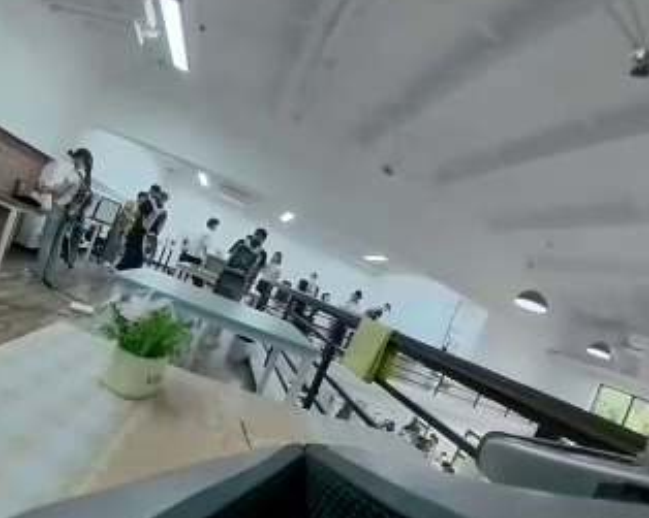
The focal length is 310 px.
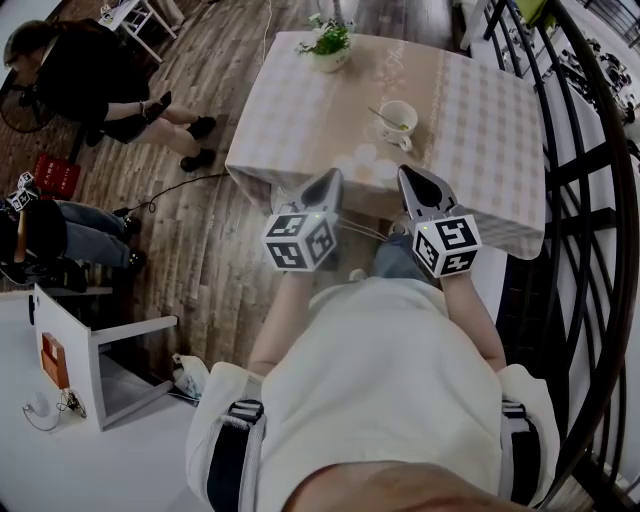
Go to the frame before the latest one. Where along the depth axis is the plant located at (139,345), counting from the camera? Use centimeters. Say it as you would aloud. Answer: forty-three centimetres
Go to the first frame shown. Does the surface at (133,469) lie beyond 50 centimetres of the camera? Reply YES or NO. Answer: NO
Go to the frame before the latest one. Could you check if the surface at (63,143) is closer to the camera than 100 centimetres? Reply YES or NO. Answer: NO
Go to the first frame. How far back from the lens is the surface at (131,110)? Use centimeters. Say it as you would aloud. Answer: three hundred forty centimetres
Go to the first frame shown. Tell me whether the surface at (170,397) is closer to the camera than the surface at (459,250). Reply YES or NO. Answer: YES
